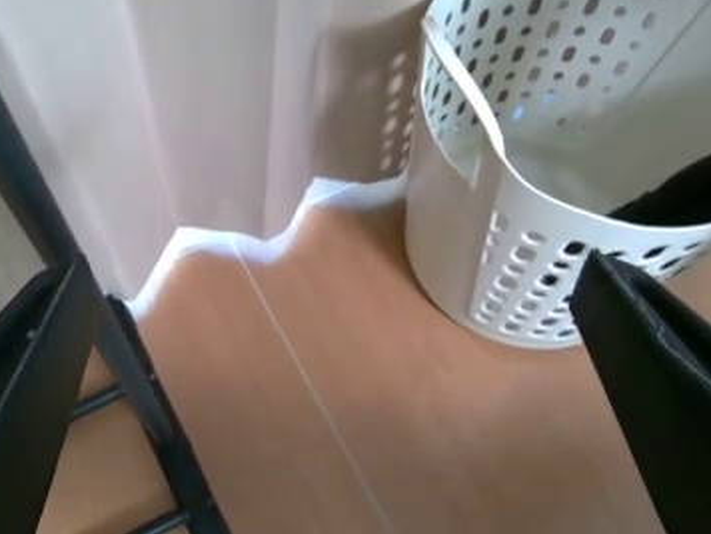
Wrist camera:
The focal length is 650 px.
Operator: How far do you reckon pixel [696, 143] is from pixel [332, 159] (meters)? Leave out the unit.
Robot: 0.437
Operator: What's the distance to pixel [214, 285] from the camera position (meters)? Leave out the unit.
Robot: 0.854
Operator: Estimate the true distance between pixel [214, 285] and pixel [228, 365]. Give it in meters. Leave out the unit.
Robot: 0.116
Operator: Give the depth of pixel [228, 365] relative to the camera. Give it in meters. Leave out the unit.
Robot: 0.799
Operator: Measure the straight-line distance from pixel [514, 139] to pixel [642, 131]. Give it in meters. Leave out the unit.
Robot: 0.162
